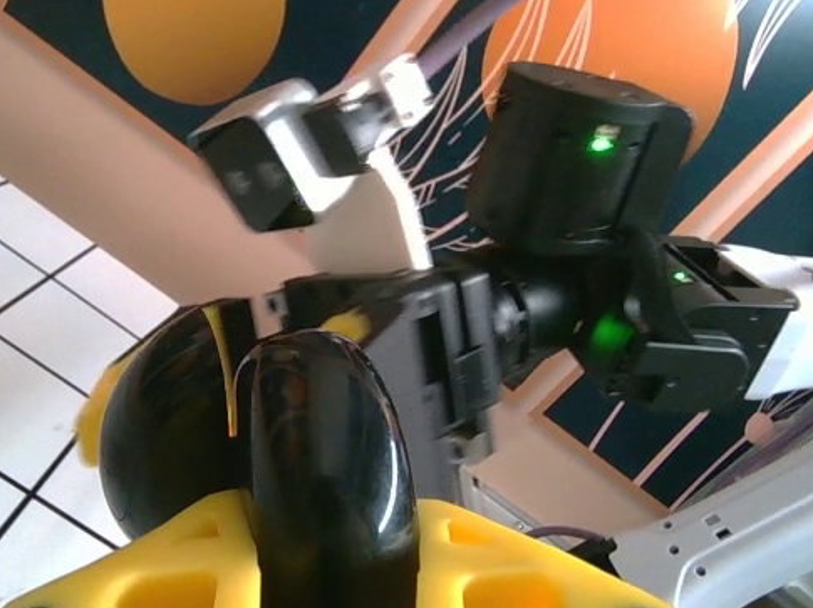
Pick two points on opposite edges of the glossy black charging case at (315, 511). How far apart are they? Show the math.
Actual size ≈ 1.8 cm
Opposite edges: (255, 516), (414, 504)
Apparent size = √((414 − 255)² + (516 − 504)²) = 159 px
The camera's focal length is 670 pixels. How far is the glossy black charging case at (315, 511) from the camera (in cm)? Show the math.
Depth = focal length × actual size / apparent size = 670 × 1.8 / 159 = 7.6 cm
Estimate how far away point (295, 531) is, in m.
0.071
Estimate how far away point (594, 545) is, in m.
0.435
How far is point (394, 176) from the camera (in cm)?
21.2
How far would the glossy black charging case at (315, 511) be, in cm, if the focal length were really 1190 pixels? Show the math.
Depth = focal length × actual size / apparent size = 1190 × 1.8 / 159 = 13.5 cm
